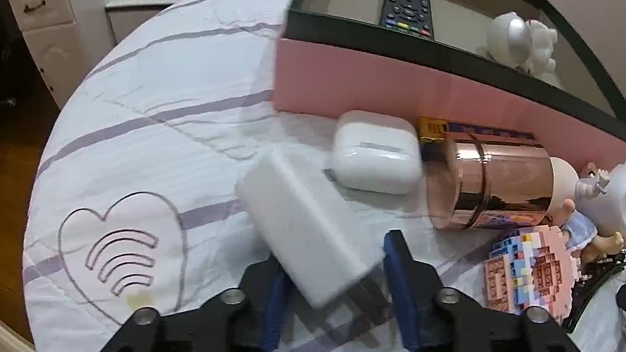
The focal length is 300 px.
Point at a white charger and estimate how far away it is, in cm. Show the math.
Location: (318, 240)
Endpoints: (256, 163), (354, 284)
Apparent size = sqrt((354 - 256)^2 + (284 - 163)^2) = 156 px
Actual size: about 4.9 cm
Distance = focal length * actual size / apparent size = 300 * 4.9 / 156 = 9.4 cm
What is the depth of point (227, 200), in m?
0.12
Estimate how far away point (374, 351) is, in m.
0.10
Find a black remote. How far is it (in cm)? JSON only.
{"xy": [406, 11], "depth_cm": 21.8}
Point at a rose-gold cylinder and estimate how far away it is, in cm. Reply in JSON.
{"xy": [493, 180], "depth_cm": 11.3}
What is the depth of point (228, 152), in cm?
13.6
